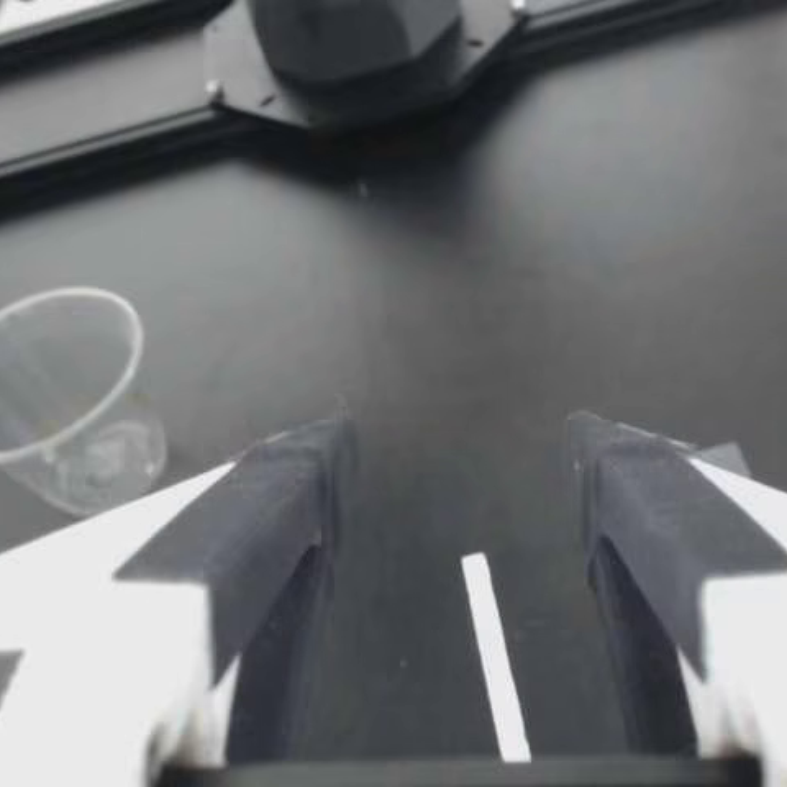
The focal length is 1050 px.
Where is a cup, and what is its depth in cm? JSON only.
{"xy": [36, 404], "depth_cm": 47.7}
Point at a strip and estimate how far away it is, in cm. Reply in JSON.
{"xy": [491, 674], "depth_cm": 37.5}
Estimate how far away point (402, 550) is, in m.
0.41
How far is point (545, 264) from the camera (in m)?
0.50
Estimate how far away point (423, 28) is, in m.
0.58
